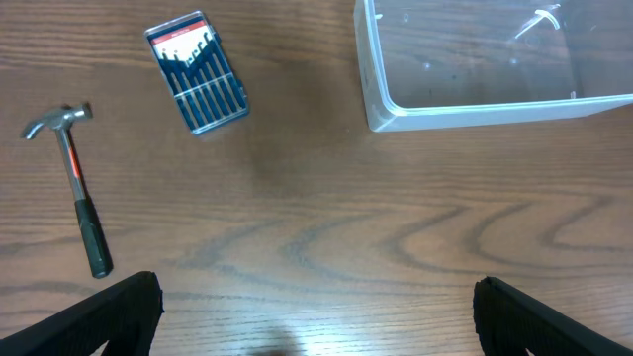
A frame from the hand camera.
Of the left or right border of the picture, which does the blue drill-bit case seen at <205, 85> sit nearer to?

Left

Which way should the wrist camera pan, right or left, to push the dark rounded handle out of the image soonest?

Right

